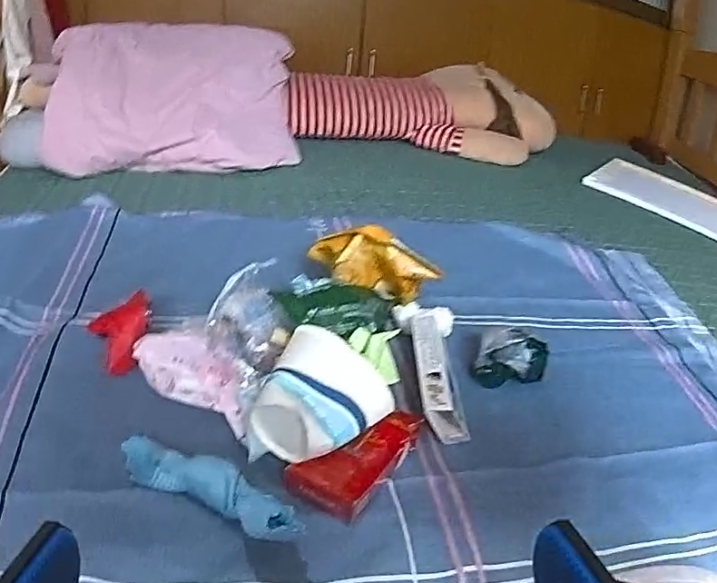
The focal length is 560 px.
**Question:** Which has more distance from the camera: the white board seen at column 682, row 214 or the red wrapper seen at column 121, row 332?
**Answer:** The white board is the farther one.

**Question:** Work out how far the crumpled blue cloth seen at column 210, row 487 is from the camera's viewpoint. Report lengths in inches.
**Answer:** It's about 13.2 inches away.

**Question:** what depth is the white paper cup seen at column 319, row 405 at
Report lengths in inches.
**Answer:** I'd estimate 14.6 inches.

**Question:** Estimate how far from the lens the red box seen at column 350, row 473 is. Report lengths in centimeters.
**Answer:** It's 36.5 centimeters away.

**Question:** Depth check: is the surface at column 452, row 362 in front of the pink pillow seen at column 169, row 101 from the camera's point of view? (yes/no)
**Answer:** yes

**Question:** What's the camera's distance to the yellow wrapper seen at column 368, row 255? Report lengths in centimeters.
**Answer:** 51.7 centimeters, roughly.

